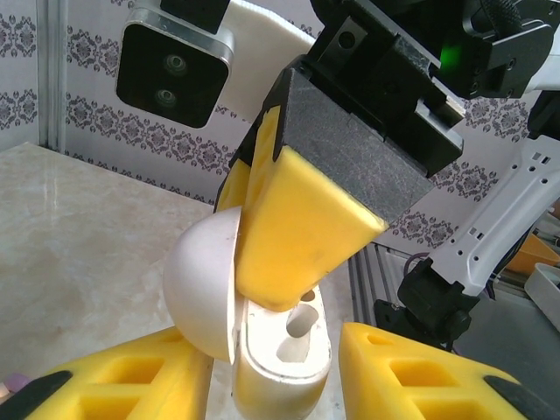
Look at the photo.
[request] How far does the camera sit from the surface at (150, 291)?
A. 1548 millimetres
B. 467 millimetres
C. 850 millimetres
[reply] B
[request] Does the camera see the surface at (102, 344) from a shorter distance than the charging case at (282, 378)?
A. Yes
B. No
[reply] B
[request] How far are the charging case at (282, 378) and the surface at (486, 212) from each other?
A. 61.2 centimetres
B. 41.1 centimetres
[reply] B
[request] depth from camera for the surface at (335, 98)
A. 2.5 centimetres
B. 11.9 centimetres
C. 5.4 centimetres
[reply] B
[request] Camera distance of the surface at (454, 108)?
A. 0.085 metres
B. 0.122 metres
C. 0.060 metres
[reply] B
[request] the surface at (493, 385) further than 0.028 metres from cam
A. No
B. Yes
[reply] B
